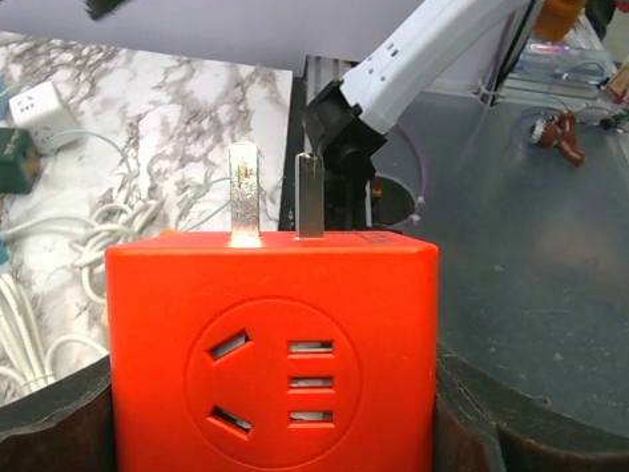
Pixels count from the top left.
1. Tell me the distance from the camera to point (105,372). (Unit: cm) Just the number.
10.1
2. How much distance separates the camera from point (24,364) in cm? Just the number.
42.6
3. In this picture, how far from the camera is point (99,204) in cm? Just the number.
62.0
4. How far is point (591,115) from me, looking through this camera in cm? Just the number.
87.3
5. Now find how far point (251,243) is from point (105,372). (Unit: cm) Just the number.
4.0
6. Which object, point (251,243) or point (335,91), has more distance to the camera?
point (335,91)
